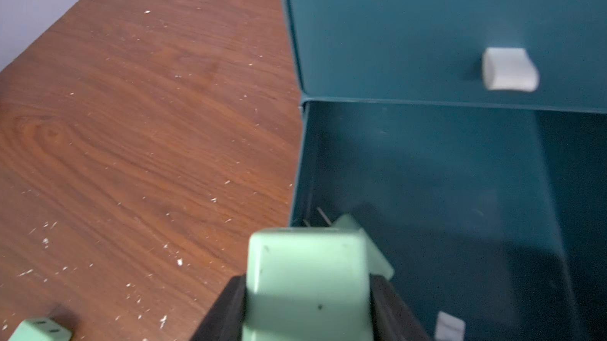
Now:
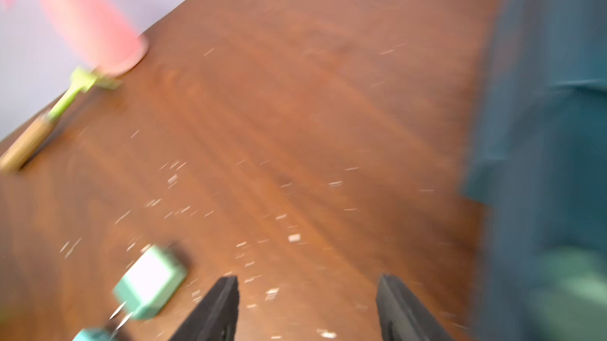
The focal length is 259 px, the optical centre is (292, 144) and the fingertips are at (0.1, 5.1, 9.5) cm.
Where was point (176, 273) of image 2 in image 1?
[54, 339]
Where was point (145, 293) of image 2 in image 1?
out of view
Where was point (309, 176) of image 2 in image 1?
[189, 199]
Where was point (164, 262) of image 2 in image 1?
[39, 333]
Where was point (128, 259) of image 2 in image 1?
out of view
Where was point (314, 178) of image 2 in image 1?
[194, 199]
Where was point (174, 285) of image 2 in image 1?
out of view
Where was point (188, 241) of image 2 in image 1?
[70, 301]
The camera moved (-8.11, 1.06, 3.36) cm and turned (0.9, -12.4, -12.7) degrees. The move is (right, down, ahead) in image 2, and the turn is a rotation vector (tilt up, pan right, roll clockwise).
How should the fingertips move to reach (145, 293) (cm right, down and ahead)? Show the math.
In image 1: out of view, so can't triangulate
Estimated depth ≈ 22.8 cm
Right of the camera ≈ -13.1 cm
Down from the camera ≈ 12.3 cm
From the fingertips = (right, down, depth) - fingertips = (-13.1, 12.3, 22.8) - (0.1, 5.1, 9.5) = (-13.2, 7.2, 13.3) cm
Between the fingers? no
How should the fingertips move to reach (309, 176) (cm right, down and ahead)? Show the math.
In image 1: (189, 199)
Lens distortion: small
Corrected for the turn = (189, 199) rotated by (-0.9, 12.4, 12.7) degrees = (240, 183)
Shift in x = 240 - 309 = -69 px
Pixels from centre = 240 - 292 = -52 px
Depth = (focal length * move right - pixels from centre * move ahead) / shift = (259 * (-8.11) - (-52) * 3.36) / (-69) = (-2100.49 - (-174.72)) / (-69) = -1925.77 / (-69) = 27.9 cm
Right of the camera ≈ 1.8 cm
Down from the camera ≈ 3.2 cm
From the fingertips = (right, down, depth) - fingertips = (1.8, 3.2, 27.9) - (0.1, 5.1, 9.5) = (1.7, -1.9, 18.4) cm
Between the fingers? no
